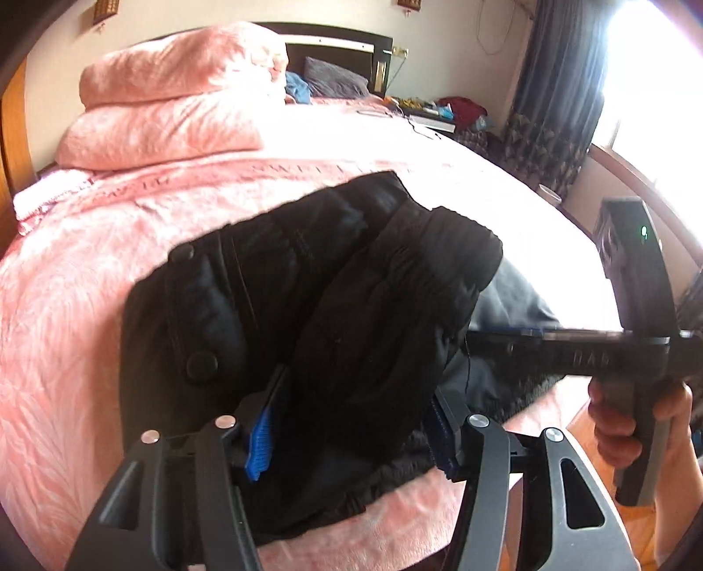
So how far away from us is the cluttered nightstand at (437,113) in this picture? A rough figure will do. Say it as you would aloud.
Sixty-two inches.

So how far away from us is the point at (171,175) in this picture? A rough figure will do. Say it as you would aloud.
Seventeen inches.

So how far away from us is the point at (467,367) in this picture? A rough figure will do. Say it as you would aloud.
Seven inches.

So how far away from us is the point at (336,182) in this picture? A rough figure will do. Say it as you would aloud.
Eighteen inches.

So how far away from us is the point at (310,258) in this picture? A rough figure will do. Say it as you would aloud.
Six inches.

So how far away from us is the point at (303,145) in this picture? A rough figure will do. Say it as you would aloud.
Twenty-three inches.

I'm trying to figure out how much farther back the point at (309,187) is than the point at (453,425). Any idea? A rough figure will do. Say it as you would aloud.
Fourteen inches.

The cluttered nightstand at (437,113) to the point at (303,145), how far? A rough figure will do. Say it as you would aloud.
Sixty-three inches.

